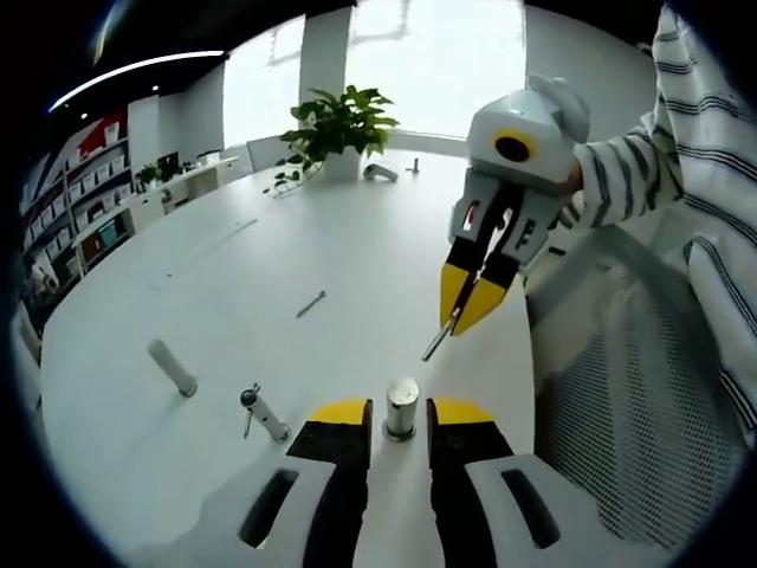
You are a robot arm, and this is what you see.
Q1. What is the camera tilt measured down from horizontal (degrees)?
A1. About 36 deg

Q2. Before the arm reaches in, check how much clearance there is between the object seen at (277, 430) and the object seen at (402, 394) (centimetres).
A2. About 7.5 cm

